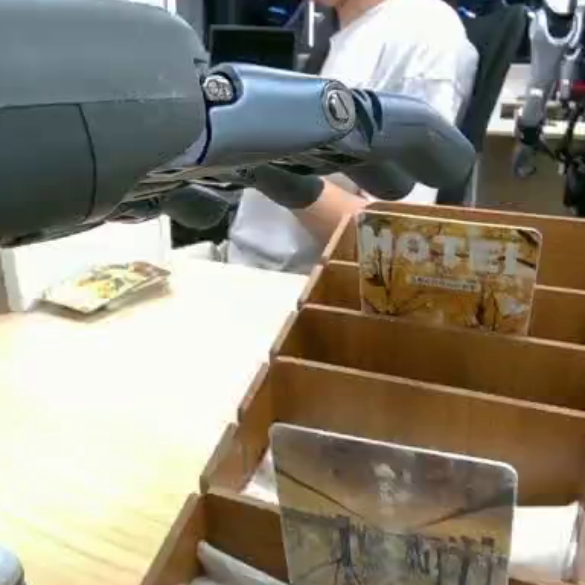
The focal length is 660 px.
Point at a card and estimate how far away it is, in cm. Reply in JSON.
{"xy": [393, 511], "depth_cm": 14.3}
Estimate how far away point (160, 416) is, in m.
0.39
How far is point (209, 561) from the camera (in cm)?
17.7
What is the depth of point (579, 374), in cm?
19.6
